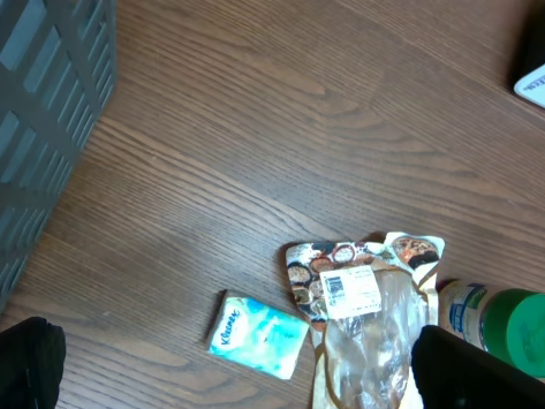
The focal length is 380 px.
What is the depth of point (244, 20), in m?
0.356
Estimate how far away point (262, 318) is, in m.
0.311
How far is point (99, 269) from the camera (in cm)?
32.0
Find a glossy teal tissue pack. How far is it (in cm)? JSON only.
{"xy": [257, 334], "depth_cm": 30.9}
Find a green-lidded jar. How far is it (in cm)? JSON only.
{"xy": [515, 322], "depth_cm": 28.9}
